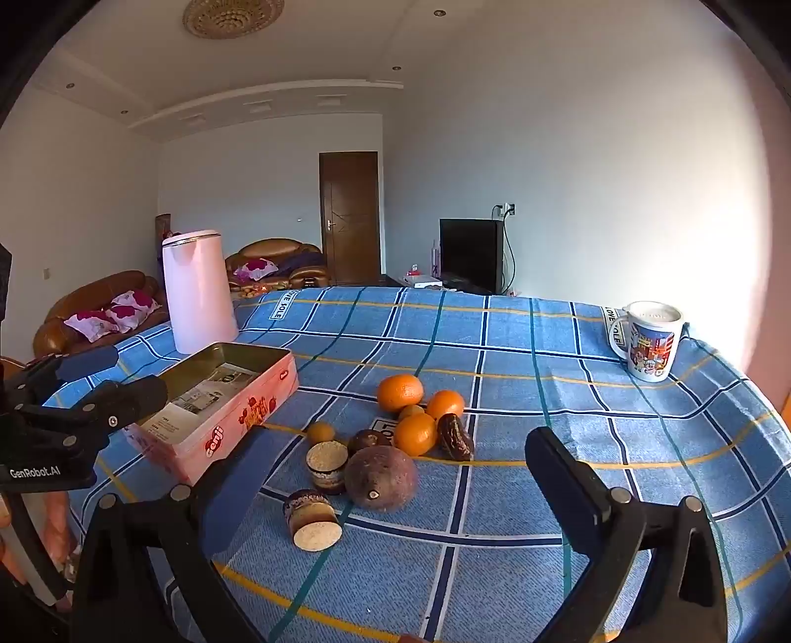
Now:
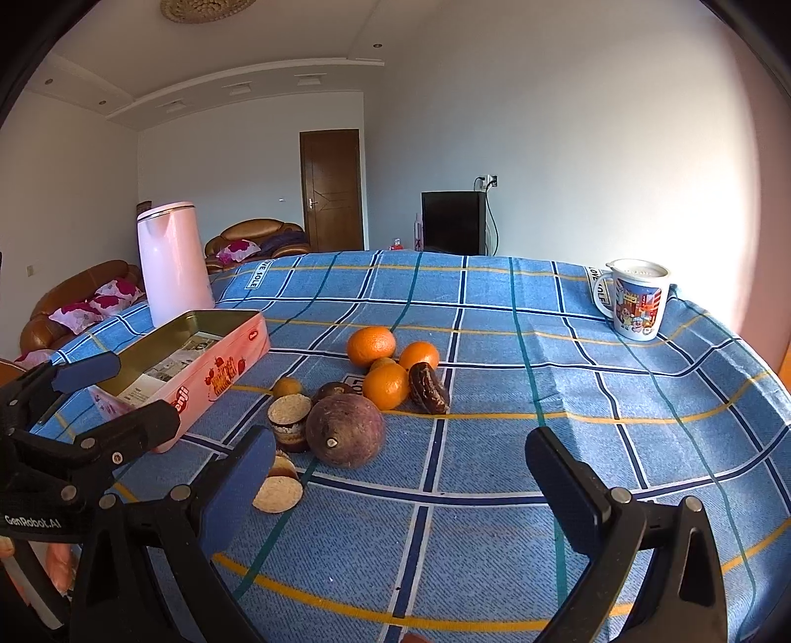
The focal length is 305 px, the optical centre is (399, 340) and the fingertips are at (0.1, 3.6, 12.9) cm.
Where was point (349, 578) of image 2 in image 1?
[384, 609]
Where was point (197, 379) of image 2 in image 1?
[232, 418]
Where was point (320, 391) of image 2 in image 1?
[354, 438]
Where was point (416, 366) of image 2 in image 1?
[444, 417]
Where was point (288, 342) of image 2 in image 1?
[316, 380]
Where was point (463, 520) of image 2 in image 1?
[485, 559]
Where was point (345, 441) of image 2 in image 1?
[384, 491]
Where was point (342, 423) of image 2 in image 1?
[381, 475]
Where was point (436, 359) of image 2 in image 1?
[461, 407]
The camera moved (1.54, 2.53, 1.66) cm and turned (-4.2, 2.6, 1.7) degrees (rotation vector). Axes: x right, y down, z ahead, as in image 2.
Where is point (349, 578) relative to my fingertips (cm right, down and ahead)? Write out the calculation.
Match in image 1: (384, 609)
Lens distortion: too large to triangulate
Depth by eye ≈ 11.6 cm
Right of the camera ≈ -2.5 cm
Down from the camera ≈ 11.9 cm
Offset = (right, down, depth) − fingertips = (-2.5, 11.9, 11.6) − (0.1, 3.6, 12.9) = (-2.6, 8.3, -1.3) cm
Between the fingers? no
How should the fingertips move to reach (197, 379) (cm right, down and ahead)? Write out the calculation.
Match in image 1: (232, 418)
Lens distortion: too large to triangulate
Depth by eye ≈ 22.8 cm
Right of the camera ≈ -18.1 cm
Down from the camera ≈ 3.4 cm
Offset = (right, down, depth) − fingertips = (-18.1, 3.4, 22.8) − (0.1, 3.6, 12.9) = (-18.2, -0.2, 9.9) cm
Between the fingers? no
